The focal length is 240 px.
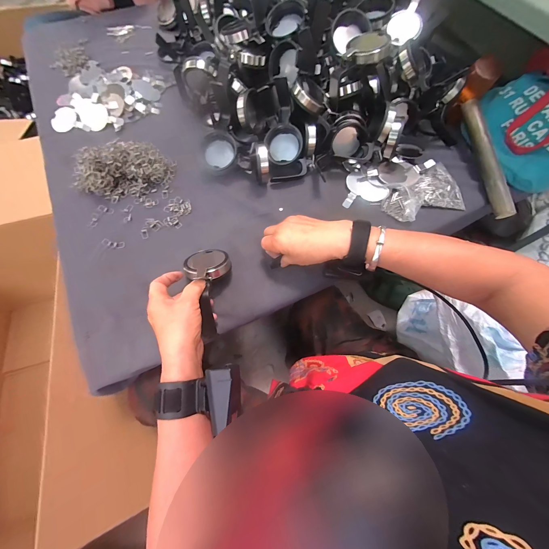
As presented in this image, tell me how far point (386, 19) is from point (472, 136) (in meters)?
0.274

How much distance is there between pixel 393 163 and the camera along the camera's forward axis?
18.51 inches

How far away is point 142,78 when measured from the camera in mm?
553

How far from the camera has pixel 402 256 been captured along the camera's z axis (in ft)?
0.983

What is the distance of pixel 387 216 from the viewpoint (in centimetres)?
44.8

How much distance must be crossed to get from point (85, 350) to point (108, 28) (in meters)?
0.847

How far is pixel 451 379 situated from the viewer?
8.89 inches

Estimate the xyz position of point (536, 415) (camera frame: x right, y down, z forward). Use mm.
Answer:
(182, 98, 170)

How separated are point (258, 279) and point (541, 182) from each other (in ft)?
1.736

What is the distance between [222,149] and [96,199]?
253 millimetres

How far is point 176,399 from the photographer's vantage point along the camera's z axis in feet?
0.839

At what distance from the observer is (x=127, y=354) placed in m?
0.361

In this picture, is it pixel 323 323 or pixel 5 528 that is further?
pixel 5 528

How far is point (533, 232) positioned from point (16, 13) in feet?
6.814

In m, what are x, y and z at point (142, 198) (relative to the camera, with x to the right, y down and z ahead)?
(-0.246, -0.142, 0.456)

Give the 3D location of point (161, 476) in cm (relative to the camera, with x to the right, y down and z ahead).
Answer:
(-11.3, 20.1, 24.3)

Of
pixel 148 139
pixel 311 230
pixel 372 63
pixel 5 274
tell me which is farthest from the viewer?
pixel 5 274

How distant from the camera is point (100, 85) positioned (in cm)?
52.2

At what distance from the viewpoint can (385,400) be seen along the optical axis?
0.243 m

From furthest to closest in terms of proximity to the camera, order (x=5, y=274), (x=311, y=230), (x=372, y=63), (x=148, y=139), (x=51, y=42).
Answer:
(x=5, y=274), (x=51, y=42), (x=148, y=139), (x=372, y=63), (x=311, y=230)

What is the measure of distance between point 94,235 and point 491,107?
30.47 inches

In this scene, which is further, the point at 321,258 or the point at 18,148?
the point at 18,148

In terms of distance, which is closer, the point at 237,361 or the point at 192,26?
the point at 192,26
